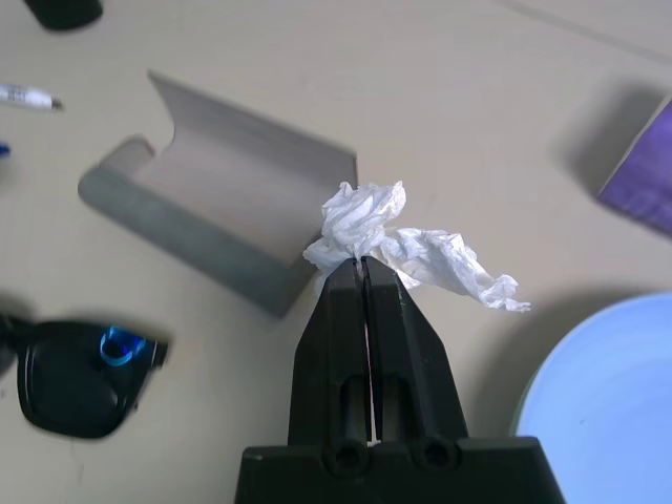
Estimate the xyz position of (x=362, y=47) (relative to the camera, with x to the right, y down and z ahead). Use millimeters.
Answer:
(27, -167, 339)

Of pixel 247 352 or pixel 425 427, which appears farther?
pixel 247 352

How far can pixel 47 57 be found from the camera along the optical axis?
0.33 metres

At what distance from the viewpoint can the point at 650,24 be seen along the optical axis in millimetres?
358

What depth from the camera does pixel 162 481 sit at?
180mm

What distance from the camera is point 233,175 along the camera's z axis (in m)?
0.27

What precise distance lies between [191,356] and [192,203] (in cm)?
9.7

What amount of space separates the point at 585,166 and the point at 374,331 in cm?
25.2

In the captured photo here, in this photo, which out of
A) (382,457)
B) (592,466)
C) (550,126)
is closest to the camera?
(382,457)

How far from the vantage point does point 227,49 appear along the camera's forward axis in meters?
0.33

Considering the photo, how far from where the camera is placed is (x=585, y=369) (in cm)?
19.1

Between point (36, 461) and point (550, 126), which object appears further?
point (550, 126)

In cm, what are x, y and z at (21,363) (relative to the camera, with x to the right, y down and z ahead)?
(-14.8, 5.4, 19.8)

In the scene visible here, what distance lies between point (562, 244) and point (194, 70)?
0.28 m

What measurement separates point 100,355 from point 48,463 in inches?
1.93

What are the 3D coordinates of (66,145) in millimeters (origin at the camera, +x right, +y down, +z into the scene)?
(-178, -71, 278)

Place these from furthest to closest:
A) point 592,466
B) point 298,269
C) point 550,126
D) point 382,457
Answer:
1. point 550,126
2. point 298,269
3. point 592,466
4. point 382,457

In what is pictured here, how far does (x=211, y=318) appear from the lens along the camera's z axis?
8.63 inches

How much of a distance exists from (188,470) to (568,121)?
1.062ft

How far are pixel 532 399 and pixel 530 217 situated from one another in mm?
119

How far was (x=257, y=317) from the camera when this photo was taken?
220 mm

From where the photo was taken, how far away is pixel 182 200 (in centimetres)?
25.9

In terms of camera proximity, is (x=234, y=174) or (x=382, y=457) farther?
(x=234, y=174)
